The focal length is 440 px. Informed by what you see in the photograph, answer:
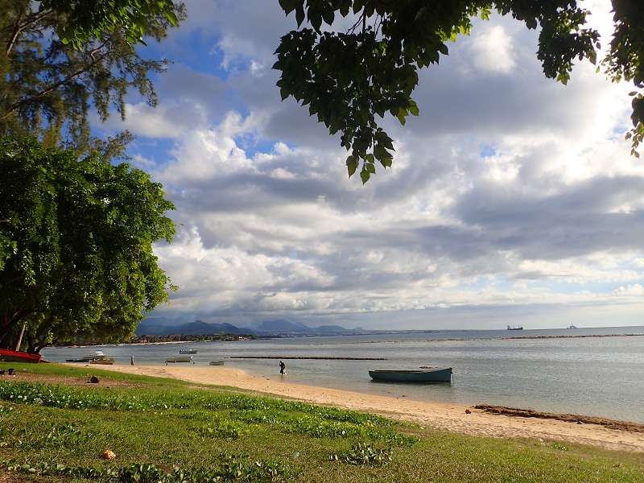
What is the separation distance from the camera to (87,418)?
34.4ft

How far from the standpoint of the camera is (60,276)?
18.2 metres

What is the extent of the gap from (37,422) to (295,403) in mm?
10270

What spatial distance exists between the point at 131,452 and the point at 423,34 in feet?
26.9

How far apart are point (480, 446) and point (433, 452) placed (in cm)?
240

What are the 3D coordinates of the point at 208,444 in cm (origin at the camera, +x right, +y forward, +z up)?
(-229, 882, -408)

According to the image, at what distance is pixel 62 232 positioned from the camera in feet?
58.2

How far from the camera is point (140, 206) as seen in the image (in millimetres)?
20219

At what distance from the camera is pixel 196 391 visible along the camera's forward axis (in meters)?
20.0

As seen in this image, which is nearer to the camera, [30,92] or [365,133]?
[365,133]

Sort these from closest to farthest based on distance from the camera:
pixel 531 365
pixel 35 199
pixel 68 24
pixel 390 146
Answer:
pixel 390 146
pixel 68 24
pixel 35 199
pixel 531 365

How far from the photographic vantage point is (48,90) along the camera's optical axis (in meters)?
20.6

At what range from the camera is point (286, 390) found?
36406mm

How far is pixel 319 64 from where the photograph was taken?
15.4ft

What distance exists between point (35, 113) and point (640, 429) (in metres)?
33.4

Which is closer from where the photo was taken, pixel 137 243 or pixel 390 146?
pixel 390 146

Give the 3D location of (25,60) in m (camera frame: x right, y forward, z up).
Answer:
(-13.55, 20.05, 8.25)

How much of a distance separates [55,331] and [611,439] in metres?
38.8

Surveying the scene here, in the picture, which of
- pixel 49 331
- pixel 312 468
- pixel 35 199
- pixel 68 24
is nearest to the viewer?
pixel 68 24

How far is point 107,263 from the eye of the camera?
18688 mm

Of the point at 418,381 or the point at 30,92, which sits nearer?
the point at 30,92

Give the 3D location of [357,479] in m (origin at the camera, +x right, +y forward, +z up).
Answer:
(0.57, 7.15, -3.88)

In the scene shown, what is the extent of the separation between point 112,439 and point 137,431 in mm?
991
